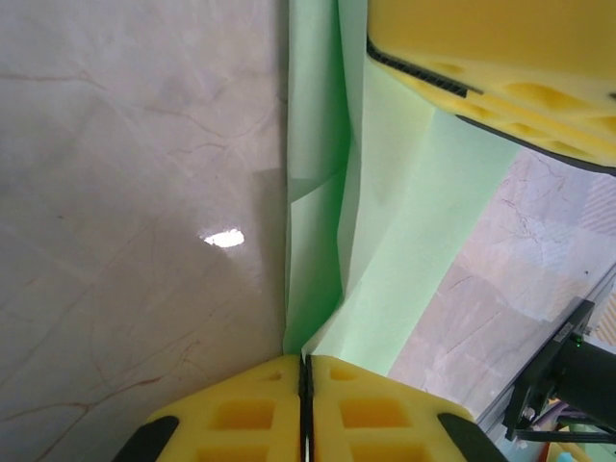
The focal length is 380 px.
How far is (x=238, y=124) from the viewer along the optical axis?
0.206ft

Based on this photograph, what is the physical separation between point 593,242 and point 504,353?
0.178m

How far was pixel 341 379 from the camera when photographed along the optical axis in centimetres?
7.6

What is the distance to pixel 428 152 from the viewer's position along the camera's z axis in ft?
0.343

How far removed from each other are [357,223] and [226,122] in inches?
1.72

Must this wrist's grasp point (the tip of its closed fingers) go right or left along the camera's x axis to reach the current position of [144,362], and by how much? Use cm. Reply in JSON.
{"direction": "left", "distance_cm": 2.8}

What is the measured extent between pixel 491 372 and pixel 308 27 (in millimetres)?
246

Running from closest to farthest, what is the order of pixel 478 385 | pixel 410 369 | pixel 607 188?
1. pixel 410 369
2. pixel 478 385
3. pixel 607 188

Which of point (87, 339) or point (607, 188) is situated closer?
point (87, 339)

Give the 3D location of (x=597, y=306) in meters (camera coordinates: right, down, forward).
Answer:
(0.400, 0.101, 0.507)

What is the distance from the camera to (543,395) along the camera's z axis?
33.2cm

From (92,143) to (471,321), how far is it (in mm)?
176

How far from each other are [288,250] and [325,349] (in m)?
0.035

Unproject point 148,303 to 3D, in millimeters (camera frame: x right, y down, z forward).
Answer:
(-25, 12, 62)

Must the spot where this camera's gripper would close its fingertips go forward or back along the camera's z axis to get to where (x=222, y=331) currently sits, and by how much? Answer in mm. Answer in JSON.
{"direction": "back", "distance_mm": 17}

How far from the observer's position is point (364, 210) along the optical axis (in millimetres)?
93

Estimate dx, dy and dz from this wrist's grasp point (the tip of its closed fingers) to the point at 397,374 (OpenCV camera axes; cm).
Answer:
(3.5, 1.8, 4.8)

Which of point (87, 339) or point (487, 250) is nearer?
point (87, 339)

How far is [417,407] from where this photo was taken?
6.4cm

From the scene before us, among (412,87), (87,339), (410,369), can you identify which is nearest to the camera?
(87,339)

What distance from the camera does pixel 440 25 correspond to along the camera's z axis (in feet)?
0.169

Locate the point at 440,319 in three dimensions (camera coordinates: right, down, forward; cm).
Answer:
(5.5, 3.5, 15.1)

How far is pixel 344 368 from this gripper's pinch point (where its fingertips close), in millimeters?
16

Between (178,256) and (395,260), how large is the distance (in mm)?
68

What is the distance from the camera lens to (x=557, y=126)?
68 mm

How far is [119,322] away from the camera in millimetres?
60
